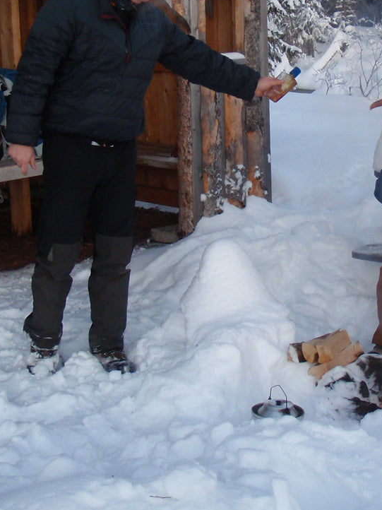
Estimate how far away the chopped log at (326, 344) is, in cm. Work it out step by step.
Edge pixels: (303, 356), (350, 339)
Real size ~ 26.3 cm
Size in the image = sqrt((350 - 303)**2 + (356 - 339)**2) = 50 px
Focal length ~ 800 px
Depth = focal length * real size / size in the image = 800 * 26.3 / 50 = 420.8 cm
